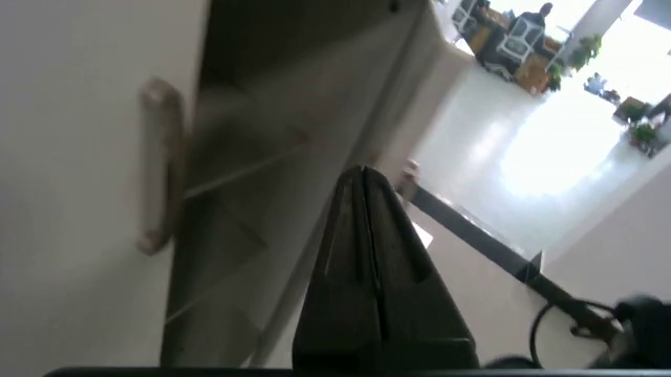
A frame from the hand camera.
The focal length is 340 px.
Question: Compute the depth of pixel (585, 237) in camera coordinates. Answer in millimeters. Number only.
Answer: 1280

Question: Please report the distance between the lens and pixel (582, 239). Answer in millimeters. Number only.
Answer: 1286

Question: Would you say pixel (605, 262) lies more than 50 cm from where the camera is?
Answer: yes

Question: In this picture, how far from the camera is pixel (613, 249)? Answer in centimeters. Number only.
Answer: 122.1

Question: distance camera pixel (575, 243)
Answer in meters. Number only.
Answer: 1.306

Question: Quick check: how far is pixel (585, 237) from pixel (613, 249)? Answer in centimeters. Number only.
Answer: 9.2

